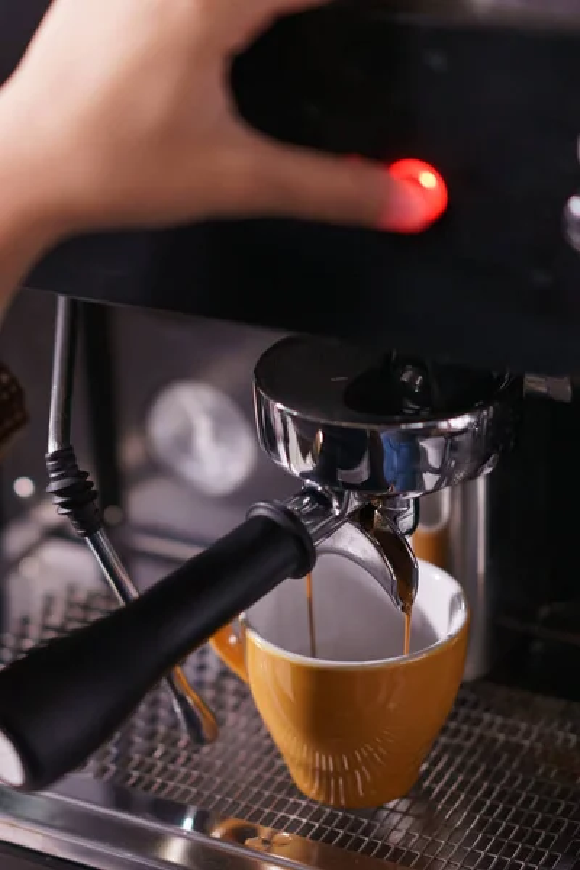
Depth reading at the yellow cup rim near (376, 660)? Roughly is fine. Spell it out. Six hundred nineteen millimetres.
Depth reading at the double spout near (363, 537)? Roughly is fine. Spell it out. Five hundred ninety-two millimetres.
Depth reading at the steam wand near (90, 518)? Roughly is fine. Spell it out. Six hundred seventeen millimetres.
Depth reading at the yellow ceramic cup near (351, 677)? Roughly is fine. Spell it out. Six hundred eight millimetres.
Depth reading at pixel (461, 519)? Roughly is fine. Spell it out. Six hundred sixty millimetres.
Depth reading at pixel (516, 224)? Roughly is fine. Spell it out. Four hundred ninety-one millimetres.
